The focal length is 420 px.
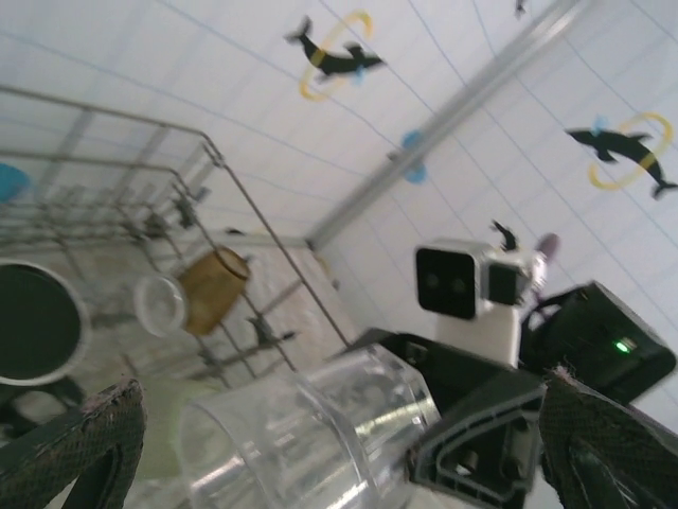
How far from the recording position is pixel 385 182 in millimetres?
869

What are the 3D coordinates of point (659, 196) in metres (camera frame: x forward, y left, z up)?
(0.658, -0.515, 0.096)

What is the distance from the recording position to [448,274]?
0.773 feet

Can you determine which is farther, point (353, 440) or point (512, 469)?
point (512, 469)

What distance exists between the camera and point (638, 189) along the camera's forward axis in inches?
26.42

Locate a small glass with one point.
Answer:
(159, 303)

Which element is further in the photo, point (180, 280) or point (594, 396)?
point (180, 280)

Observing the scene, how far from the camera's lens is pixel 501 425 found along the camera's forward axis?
18.9cm

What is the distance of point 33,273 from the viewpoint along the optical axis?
0.263 metres

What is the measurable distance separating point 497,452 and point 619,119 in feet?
2.323

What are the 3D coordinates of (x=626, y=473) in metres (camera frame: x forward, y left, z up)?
(0.069, -0.048, -0.036)

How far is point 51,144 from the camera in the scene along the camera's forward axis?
41.8 cm

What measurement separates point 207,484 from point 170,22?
0.402 metres

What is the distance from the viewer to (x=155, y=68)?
0.412 metres

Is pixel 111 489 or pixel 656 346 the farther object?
pixel 656 346

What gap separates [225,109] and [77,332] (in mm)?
331

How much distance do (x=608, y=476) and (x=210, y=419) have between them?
0.371ft

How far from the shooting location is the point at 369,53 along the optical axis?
564 mm
